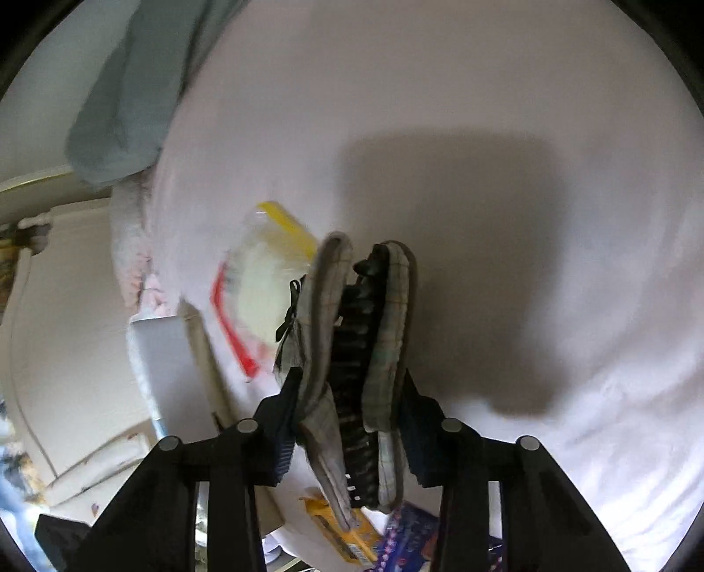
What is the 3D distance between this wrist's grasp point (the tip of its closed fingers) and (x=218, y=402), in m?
0.269

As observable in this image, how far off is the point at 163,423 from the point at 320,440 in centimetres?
28.4

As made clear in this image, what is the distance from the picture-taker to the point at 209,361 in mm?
329

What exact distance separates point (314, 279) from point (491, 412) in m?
0.107

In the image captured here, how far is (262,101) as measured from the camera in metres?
0.190

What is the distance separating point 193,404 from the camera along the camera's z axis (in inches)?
11.18

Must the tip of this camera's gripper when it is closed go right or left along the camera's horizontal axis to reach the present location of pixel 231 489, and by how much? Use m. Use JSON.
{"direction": "left", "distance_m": 0.030}

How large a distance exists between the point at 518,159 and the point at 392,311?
0.285 ft

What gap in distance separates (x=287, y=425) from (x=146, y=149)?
710 millimetres

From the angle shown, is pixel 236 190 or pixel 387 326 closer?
pixel 387 326

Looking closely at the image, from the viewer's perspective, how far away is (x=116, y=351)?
27.46 inches

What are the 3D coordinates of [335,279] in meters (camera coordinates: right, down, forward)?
(-0.005, -0.009, 0.092)

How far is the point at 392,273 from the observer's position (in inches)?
3.92

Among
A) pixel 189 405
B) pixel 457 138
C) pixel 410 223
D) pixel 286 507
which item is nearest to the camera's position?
pixel 457 138

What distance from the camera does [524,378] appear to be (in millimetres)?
103

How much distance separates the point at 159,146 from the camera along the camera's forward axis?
0.441 metres

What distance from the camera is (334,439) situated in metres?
0.091

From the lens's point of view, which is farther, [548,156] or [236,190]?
[236,190]

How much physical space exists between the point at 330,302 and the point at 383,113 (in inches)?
4.47

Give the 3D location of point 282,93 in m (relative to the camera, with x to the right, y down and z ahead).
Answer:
(-0.056, -0.180, 0.172)

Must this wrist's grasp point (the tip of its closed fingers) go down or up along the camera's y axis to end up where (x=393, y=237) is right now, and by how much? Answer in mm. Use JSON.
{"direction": "up", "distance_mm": 72}

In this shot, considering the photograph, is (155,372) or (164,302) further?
(164,302)

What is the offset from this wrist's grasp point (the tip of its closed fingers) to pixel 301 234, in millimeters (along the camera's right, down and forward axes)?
(-34, -86, 53)

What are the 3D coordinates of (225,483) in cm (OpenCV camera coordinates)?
(-3.1, 4.4, 5.2)

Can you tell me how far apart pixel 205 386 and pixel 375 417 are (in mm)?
291

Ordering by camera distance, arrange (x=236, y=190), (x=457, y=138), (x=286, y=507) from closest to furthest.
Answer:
(x=457, y=138) → (x=236, y=190) → (x=286, y=507)

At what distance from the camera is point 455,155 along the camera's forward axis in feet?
0.346
